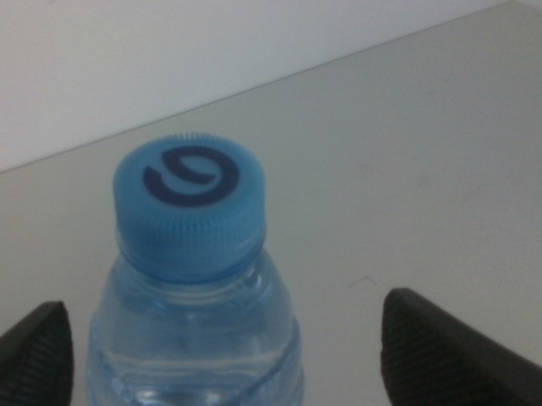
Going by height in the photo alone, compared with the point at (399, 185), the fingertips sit lower.
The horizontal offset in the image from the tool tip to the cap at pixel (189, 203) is 2cm left.
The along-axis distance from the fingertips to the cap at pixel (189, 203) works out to 23cm.
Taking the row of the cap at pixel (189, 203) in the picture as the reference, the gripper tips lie below it.
